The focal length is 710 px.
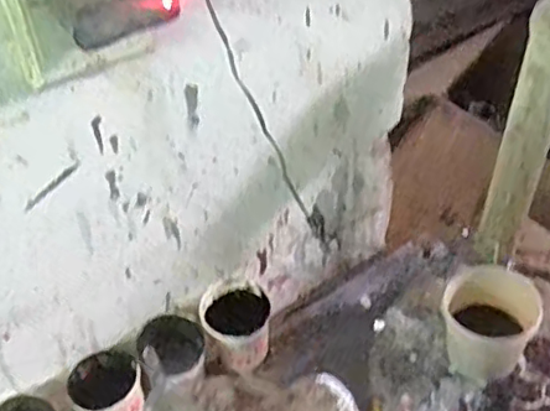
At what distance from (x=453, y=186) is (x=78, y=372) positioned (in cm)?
69.5

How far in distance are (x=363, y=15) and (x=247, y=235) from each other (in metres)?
0.23

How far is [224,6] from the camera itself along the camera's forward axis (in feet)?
1.73

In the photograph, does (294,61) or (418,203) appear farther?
(418,203)

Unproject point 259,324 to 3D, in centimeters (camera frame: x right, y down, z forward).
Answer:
(-1.6, 11.9, 69.9)

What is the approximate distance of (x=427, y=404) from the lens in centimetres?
63.6

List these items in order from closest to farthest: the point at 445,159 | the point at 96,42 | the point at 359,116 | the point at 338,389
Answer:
the point at 338,389
the point at 96,42
the point at 359,116
the point at 445,159

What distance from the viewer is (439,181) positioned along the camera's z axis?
3.770 ft

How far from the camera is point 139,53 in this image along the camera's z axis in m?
0.48

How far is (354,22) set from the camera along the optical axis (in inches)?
23.79

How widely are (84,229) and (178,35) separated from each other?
181 mm

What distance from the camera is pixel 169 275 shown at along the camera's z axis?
67.4 cm

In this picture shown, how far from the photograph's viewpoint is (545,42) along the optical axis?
607mm

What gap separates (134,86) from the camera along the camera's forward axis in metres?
0.53

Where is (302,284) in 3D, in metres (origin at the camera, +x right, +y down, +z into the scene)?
(0.032, 0.090, 0.807)

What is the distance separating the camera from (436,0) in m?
1.66

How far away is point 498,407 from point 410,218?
579mm

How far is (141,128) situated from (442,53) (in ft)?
3.08

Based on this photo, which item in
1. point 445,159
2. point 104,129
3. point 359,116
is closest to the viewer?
point 104,129

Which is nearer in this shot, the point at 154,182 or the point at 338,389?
the point at 338,389

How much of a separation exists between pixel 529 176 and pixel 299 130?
230mm

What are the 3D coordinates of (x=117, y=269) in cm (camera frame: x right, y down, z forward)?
(-14.3, 5.8, 63.2)

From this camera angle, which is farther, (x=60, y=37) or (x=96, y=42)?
(x=60, y=37)
